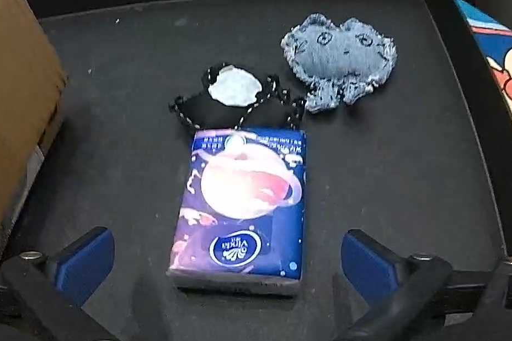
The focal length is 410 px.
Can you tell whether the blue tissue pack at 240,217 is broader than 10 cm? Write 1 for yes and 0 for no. 0
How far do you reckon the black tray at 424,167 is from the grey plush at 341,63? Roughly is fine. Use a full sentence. The black tray at 424,167 and the grey plush at 341,63 sit about 7 cm from each other.
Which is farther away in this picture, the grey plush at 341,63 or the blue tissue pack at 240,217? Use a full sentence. As for the grey plush at 341,63 and the blue tissue pack at 240,217, the farther away is the grey plush.
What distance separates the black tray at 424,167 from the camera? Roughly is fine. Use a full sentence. Relative to the camera, the black tray at 424,167 sits at a depth of 19 cm.
